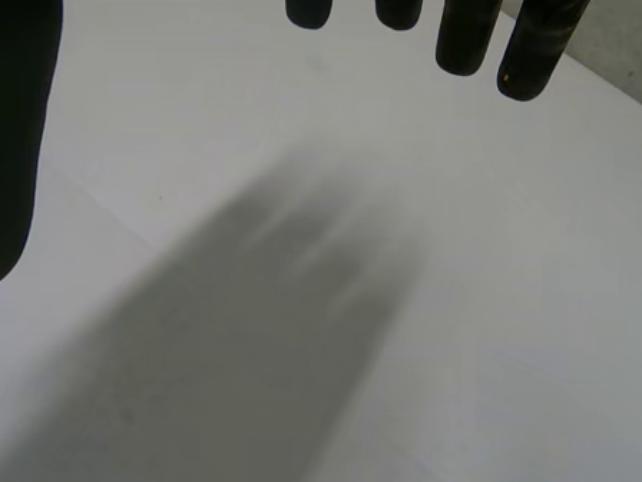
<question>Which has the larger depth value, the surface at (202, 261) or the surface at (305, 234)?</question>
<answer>The surface at (305, 234).</answer>
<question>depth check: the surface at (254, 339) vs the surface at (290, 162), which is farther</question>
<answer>The surface at (290, 162).</answer>
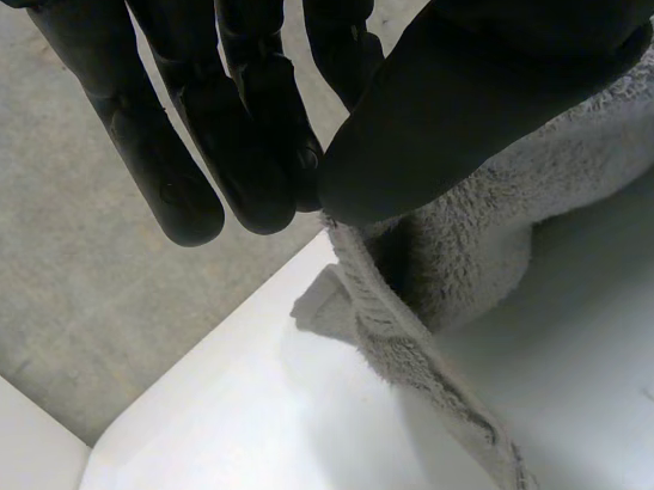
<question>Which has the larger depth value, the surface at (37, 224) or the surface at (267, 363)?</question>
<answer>The surface at (37, 224).</answer>
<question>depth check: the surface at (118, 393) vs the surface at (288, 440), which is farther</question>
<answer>The surface at (118, 393).</answer>
